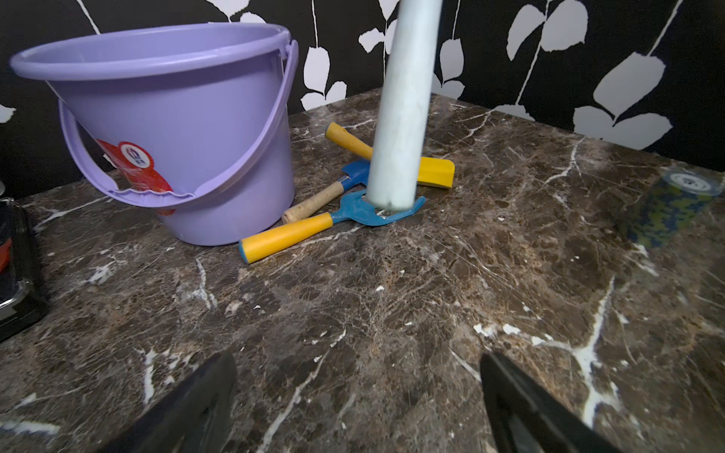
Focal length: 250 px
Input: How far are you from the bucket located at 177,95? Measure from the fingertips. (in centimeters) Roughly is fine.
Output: 20
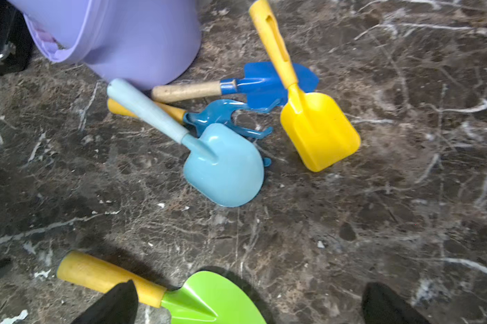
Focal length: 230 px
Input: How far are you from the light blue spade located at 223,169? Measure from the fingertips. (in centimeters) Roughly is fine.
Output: 18
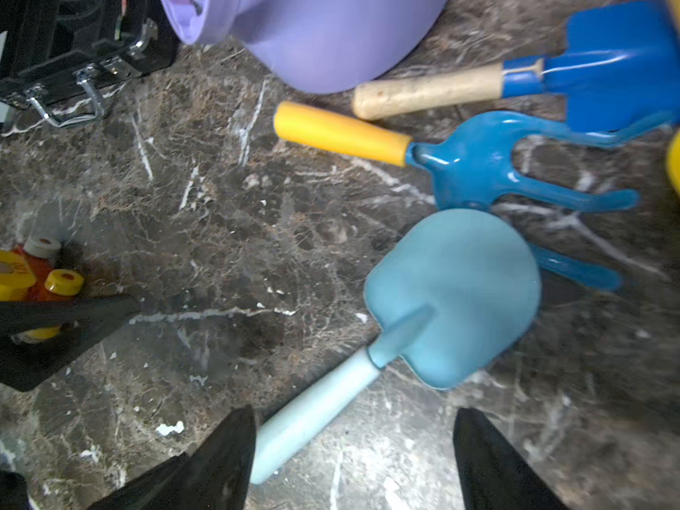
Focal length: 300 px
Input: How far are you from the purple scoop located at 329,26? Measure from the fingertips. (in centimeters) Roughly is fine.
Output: 17
